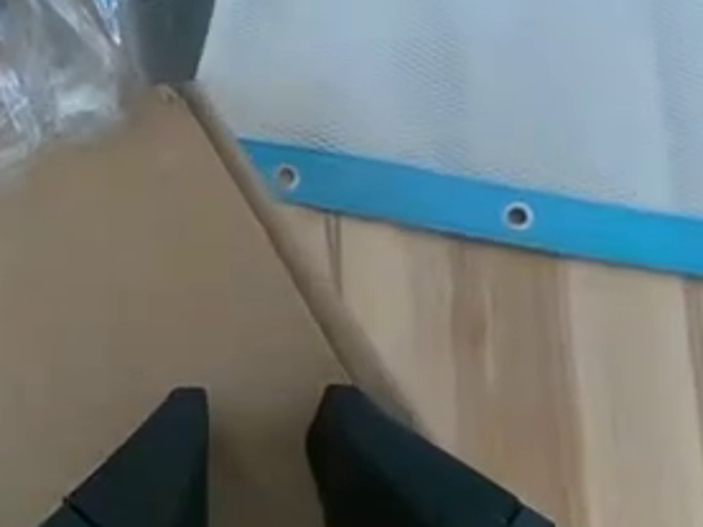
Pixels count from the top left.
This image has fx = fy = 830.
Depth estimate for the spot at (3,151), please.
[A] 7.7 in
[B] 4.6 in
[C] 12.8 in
[B]
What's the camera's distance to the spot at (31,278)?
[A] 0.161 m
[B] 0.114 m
[B]
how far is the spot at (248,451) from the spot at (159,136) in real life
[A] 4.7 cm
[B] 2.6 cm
[A]
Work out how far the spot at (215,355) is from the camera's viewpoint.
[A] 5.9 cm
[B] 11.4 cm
[B]
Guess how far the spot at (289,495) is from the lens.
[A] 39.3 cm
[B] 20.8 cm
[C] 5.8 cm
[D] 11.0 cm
[D]
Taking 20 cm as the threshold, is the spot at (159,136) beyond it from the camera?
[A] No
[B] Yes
[A]
